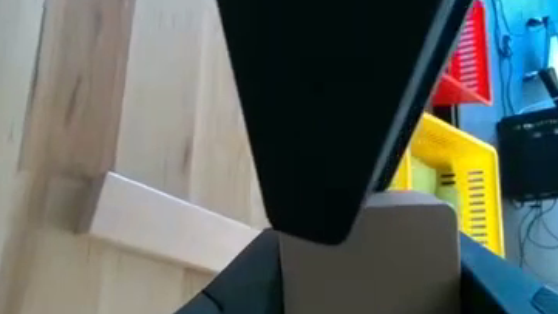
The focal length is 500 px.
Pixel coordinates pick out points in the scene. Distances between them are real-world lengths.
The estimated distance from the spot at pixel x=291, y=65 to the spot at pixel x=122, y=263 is 8.3 inches.
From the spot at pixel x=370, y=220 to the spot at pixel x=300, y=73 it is 1.3 inches.
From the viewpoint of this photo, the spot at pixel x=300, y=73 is 2.5 inches away.
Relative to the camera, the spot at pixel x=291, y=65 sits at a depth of 2.5 inches.
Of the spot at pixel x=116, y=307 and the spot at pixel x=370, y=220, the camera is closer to the spot at pixel x=370, y=220.
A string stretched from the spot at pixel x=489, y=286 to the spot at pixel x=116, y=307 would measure 8.2 inches.
